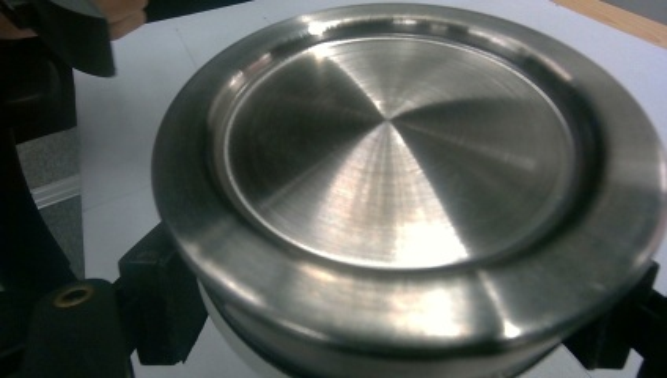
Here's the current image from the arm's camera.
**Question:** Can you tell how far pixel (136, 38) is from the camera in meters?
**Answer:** ~0.369 meters

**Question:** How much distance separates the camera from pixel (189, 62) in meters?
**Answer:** ~0.335 meters

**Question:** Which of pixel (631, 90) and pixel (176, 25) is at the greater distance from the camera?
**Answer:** pixel (176, 25)

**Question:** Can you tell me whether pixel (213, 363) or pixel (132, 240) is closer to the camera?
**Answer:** pixel (213, 363)

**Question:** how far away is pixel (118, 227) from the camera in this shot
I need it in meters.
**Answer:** ~0.213 meters

